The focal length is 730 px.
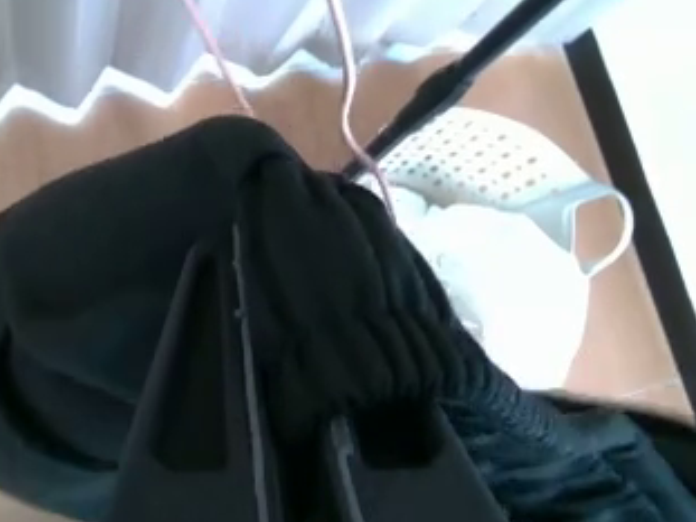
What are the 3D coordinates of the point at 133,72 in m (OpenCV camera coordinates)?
(-0.414, -0.365, 1.371)

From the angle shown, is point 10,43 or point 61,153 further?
point 61,153

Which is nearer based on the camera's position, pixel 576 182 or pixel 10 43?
pixel 10 43

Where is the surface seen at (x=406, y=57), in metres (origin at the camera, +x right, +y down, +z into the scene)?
(0.123, -0.462, 1.720)

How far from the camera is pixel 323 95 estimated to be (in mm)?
1600

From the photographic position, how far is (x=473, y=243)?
1.309 meters

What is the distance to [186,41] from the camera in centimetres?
126.1

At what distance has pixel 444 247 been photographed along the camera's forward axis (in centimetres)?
136.9

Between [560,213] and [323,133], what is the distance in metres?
0.498

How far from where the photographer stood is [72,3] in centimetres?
102.4

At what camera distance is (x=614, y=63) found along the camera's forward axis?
1.796 m

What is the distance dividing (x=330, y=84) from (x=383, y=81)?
0.136 metres

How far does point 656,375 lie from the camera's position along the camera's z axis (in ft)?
5.758

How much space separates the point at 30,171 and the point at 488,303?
33.40 inches

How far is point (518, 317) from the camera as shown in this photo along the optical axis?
3.924ft

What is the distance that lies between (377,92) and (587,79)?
0.534m

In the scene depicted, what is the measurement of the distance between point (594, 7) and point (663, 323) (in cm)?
71.8

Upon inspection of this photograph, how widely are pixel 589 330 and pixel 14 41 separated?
1313 millimetres

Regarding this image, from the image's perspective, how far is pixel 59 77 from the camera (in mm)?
1226

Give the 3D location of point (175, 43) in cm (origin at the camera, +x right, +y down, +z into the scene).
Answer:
(-30.3, -38.3, 126.1)
